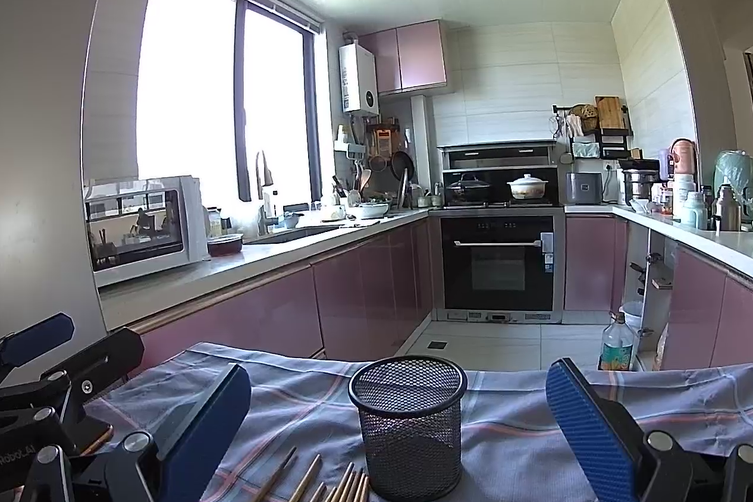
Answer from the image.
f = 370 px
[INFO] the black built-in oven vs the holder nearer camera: holder
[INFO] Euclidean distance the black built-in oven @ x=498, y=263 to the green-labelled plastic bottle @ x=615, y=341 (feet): 3
